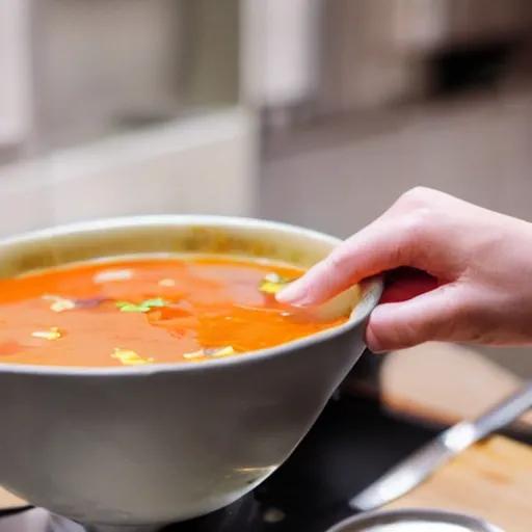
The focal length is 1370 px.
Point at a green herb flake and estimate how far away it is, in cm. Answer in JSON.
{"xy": [141, 306], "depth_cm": 68.1}
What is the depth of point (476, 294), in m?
0.655
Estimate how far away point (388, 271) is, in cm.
67.4
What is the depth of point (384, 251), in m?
0.651
